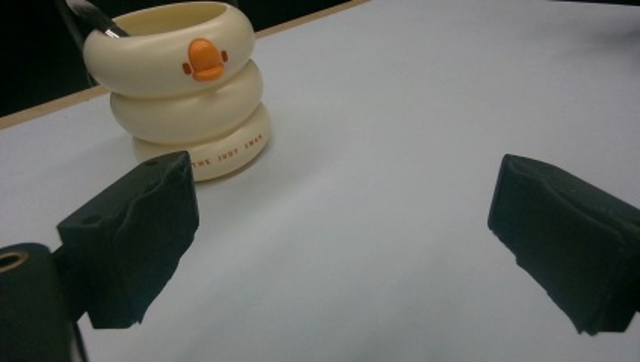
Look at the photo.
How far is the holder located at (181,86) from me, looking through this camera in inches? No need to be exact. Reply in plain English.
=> I'd say 7 inches.
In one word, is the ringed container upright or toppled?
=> Upright
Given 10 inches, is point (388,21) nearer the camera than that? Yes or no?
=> no
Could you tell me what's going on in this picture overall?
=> A cream-colored container with stacked rounded rings and an orange beak sits on a pale tabletop, with a brush poking out of it. Two dark gripper fingers reach in from the left and right sides. Most of the table between them is bare.
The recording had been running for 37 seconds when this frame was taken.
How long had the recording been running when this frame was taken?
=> It had been running for 37 seconds.
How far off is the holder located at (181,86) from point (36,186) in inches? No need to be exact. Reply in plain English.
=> Roughly 6 inches in a straight line.
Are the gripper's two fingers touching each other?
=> No, they're apart.
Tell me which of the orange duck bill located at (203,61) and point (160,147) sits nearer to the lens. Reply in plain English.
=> Looks like the orange duck bill located at (203,61).
